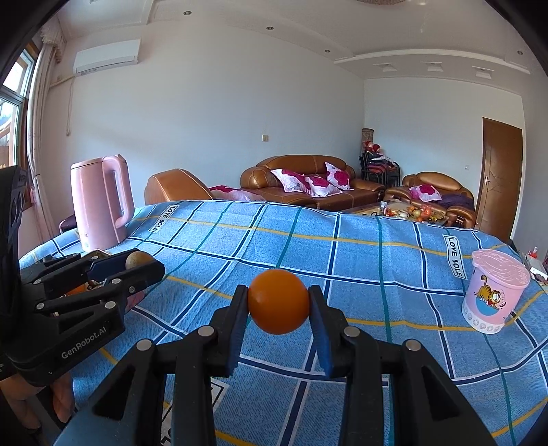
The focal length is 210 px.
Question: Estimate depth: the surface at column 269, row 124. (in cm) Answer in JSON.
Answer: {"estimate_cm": 261.2}

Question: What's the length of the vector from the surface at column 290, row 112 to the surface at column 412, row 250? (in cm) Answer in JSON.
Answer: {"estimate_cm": 306.5}

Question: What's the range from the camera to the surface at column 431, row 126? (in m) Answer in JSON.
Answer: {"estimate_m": 2.678}

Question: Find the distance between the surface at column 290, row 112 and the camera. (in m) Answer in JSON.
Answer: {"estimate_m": 2.732}

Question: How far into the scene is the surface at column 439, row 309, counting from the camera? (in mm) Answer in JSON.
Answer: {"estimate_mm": 209}

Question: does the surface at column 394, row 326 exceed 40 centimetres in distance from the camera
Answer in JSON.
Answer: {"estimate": false}

